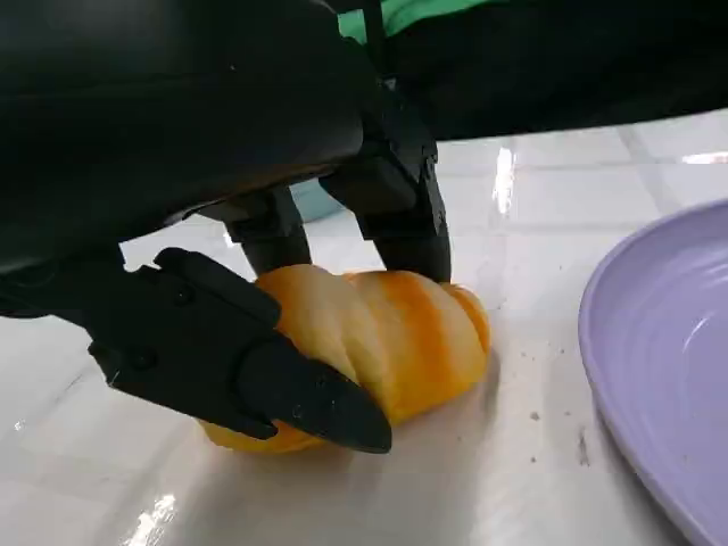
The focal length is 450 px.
Q: please estimate depth for the bread at (x=364, y=347)
[a] 0.12 m
[b] 0.06 m
[c] 0.03 m
A: a
Q: What's the camera's distance to pixel (x=507, y=336)?
[a] 0.28 m
[b] 0.18 m
A: b
Q: Range to pixel (x=228, y=79)?
[a] 0.07 m
[b] 0.04 m
A: a
Q: distance camera pixel (x=421, y=465)
[a] 0.14 m
[b] 0.30 m
A: a
Q: Tell me: pixel (x=670, y=284) or pixel (x=575, y=166), which is nearer the camera?
[a] pixel (x=670, y=284)
[b] pixel (x=575, y=166)
A: a
Q: So how far is the bread at (x=364, y=347) from pixel (x=701, y=319)?
[a] 0.13 m
[b] 0.23 m
A: a
Q: Checking: how far is pixel (x=181, y=451) from my camera right now?
[a] 0.16 m
[b] 0.10 m
[c] 0.06 m
A: a
Q: distance camera pixel (x=701, y=319)
[a] 0.05 m
[b] 0.16 m
[c] 0.09 m
A: b
